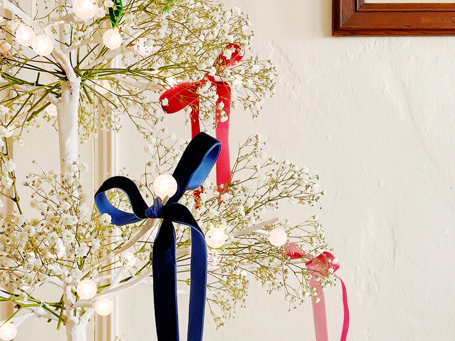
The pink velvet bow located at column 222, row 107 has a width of 0.057 m.
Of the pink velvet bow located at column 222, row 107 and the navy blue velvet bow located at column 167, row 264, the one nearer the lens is the navy blue velvet bow.
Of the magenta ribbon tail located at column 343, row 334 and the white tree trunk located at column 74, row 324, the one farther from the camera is the magenta ribbon tail.
